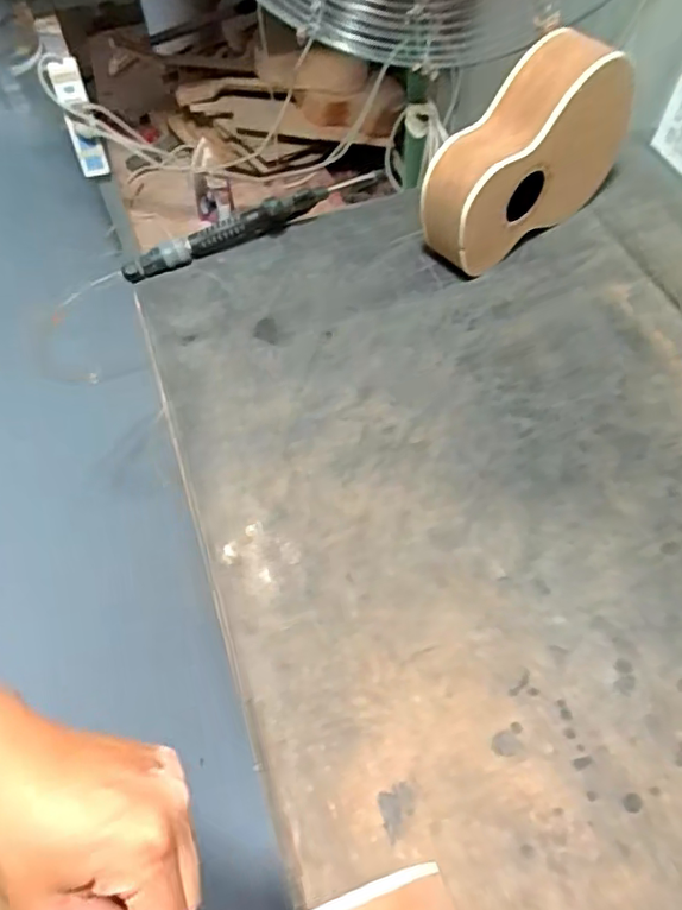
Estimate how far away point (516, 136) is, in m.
0.645
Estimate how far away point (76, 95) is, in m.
1.373
